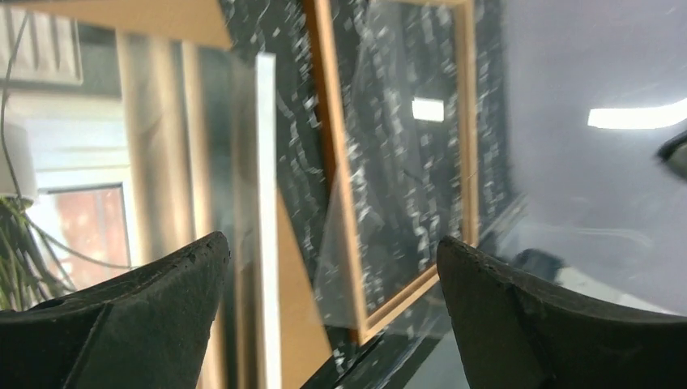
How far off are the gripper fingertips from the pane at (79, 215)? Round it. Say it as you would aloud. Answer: nineteen centimetres
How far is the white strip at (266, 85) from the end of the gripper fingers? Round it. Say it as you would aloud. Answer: twenty-two centimetres
